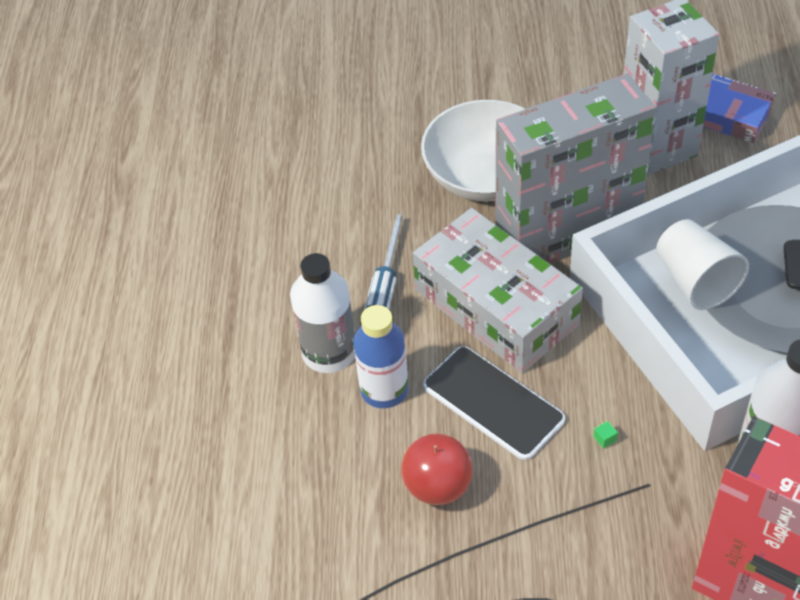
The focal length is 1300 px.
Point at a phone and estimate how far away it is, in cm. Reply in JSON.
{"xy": [494, 402], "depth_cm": 136.6}
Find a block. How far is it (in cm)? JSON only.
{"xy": [605, 434], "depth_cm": 132.5}
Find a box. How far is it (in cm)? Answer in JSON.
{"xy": [737, 108], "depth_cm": 158.6}
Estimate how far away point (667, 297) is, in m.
1.45
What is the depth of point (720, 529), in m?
1.13
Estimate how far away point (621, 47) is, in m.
1.71
